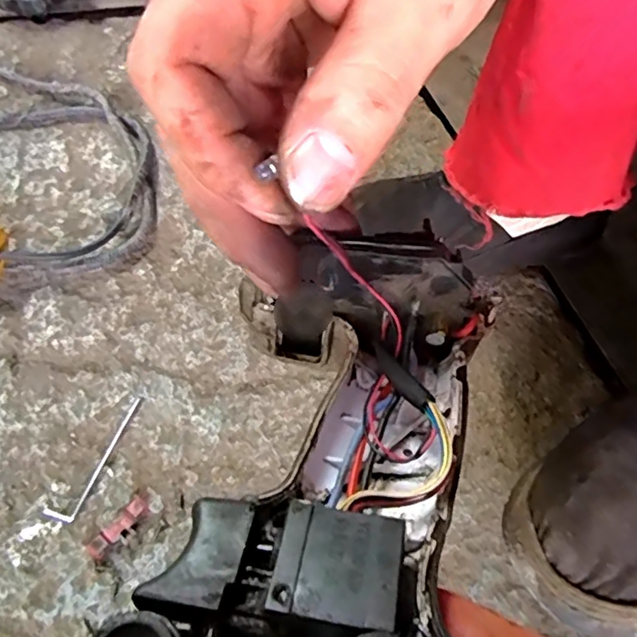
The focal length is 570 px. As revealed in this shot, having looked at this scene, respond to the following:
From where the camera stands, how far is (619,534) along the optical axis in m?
0.299

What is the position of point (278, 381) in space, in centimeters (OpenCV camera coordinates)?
(-2.8, 4.4, 40.2)

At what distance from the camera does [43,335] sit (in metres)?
0.412

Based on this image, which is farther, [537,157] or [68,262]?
[68,262]

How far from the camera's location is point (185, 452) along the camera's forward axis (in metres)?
0.372

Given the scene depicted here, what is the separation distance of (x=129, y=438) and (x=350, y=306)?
9.48 inches

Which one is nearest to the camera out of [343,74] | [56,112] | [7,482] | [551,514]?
[343,74]

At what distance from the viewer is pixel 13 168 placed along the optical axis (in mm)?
504

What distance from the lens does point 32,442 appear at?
0.370 metres

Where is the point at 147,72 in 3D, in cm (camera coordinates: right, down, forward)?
(-3.9, -5.6, 13.0)

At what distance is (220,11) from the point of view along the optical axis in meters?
0.128

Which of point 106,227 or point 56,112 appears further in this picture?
point 56,112

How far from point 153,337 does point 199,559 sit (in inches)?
11.97

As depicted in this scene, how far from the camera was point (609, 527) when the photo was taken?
30.0cm

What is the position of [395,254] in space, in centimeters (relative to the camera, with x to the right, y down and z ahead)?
(2.3, -1.9, 17.2)

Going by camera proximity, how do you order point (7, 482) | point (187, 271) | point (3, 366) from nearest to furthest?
point (7, 482) < point (3, 366) < point (187, 271)

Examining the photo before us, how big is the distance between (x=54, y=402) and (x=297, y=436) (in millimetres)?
165

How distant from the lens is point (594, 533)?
0.299 meters

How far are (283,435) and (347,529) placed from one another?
25.2cm

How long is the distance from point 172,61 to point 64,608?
311mm

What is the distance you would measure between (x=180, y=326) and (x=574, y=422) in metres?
0.291

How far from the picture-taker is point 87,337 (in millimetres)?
414

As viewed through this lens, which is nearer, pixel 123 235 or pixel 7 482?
pixel 7 482
